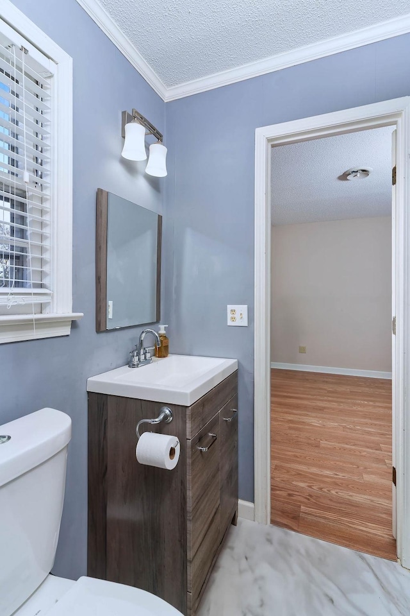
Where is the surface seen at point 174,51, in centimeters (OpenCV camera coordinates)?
(-15, -128, 155)

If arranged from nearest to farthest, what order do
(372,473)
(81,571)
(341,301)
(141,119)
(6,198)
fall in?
(6,198)
(81,571)
(141,119)
(372,473)
(341,301)

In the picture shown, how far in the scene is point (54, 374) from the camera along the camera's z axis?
1.12 metres

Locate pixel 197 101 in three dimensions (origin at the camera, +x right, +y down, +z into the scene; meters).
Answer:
(-0.04, -1.20, 1.80)

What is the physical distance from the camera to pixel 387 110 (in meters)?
1.39

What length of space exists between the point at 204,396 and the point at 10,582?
718mm

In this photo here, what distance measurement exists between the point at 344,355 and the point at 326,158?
3.06m

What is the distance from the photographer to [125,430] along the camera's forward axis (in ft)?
3.81

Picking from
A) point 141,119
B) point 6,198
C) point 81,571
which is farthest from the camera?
point 141,119

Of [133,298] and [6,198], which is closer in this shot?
[6,198]

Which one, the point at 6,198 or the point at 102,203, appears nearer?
the point at 6,198

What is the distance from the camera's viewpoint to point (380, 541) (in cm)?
151

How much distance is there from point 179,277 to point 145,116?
2.90 feet

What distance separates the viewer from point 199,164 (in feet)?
5.87

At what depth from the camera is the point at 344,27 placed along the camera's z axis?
4.69 feet

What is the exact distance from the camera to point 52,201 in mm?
1114

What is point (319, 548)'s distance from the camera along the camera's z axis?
4.80ft

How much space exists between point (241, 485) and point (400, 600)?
76 centimetres

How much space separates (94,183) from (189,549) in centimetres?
143

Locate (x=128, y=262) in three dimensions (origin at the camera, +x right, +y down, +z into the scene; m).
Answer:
(-0.38, -0.22, 1.53)

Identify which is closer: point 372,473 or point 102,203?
point 102,203

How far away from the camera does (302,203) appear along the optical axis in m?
3.96

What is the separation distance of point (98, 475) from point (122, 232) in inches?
41.4
